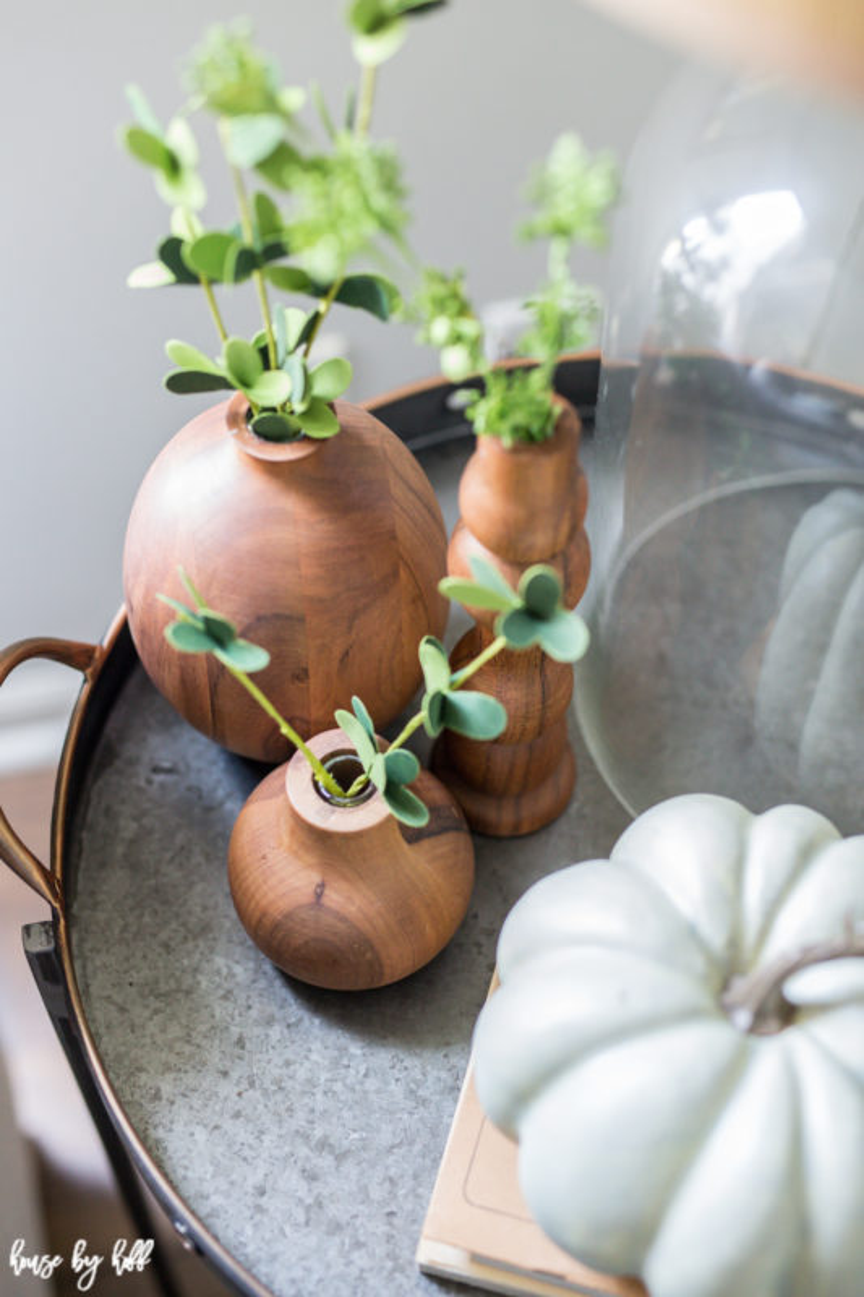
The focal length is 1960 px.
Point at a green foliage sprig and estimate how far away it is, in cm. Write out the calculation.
Position in the image: (268, 234)
Edges: (261, 435), (355, 0)
Size in pixels = √((355 - 261)² + (435 - 0)²) = 445 px
Real size ≈ 19.3 cm
Distance from the camera = focal length × real size / size in pixels = 1960 × 19.3 / 445 = 85.0 cm
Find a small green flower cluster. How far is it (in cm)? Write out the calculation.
Position in the image: (550, 310)
Edges: (475, 430), (589, 154)
Size in pixels = √((589 - 475)² + (430 - 154)²) = 299 px
Real size ≈ 12.8 cm
Distance from the camera = focal length × real size / size in pixels = 1960 × 12.8 / 299 = 83.9 cm
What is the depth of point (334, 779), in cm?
102.5
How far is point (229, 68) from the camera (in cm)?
79.2
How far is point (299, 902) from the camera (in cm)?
101.5
